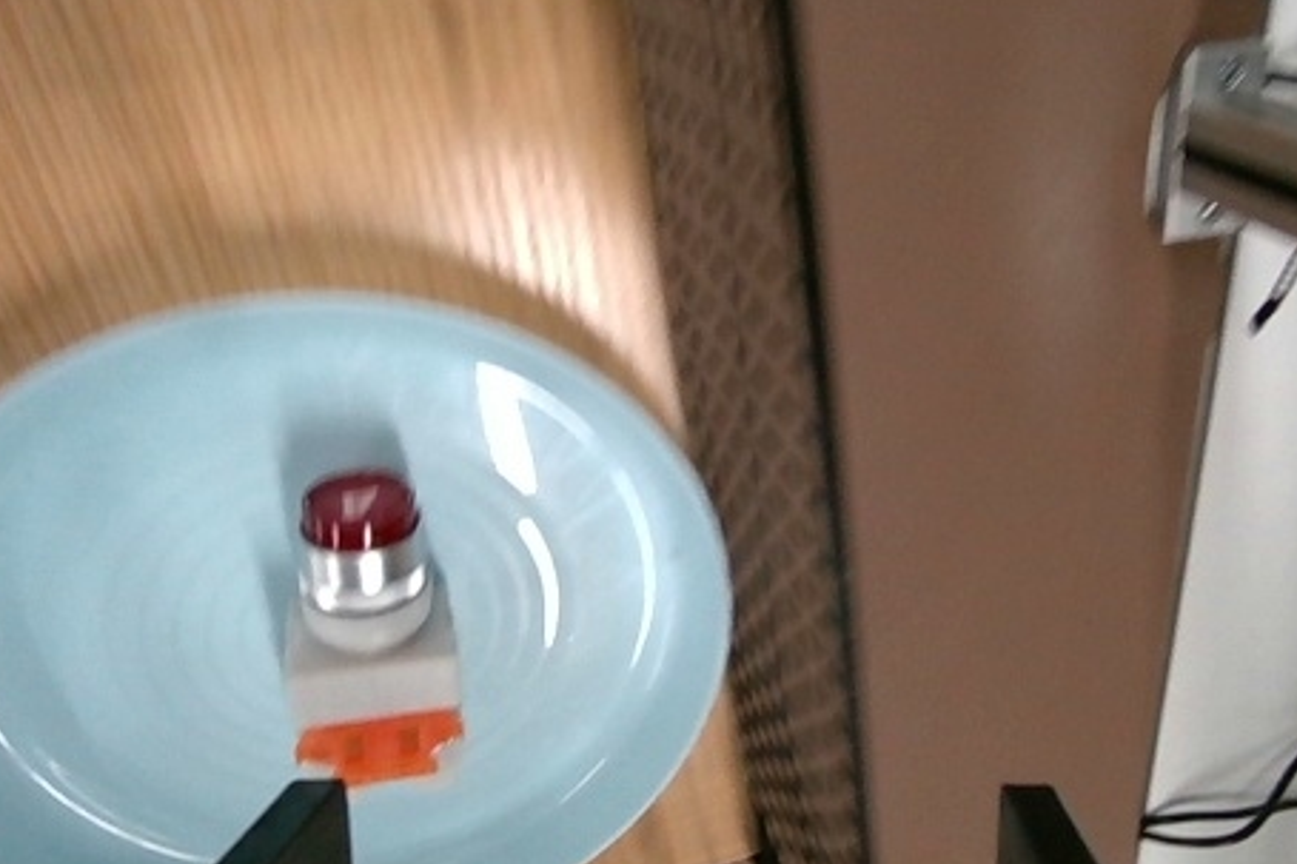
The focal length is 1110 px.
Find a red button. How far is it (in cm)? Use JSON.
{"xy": [366, 508], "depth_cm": 24.6}
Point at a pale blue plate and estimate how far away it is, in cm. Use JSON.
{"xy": [72, 585], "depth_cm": 24.6}
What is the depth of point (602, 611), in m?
0.28
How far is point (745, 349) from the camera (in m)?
0.21
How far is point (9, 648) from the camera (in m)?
0.25
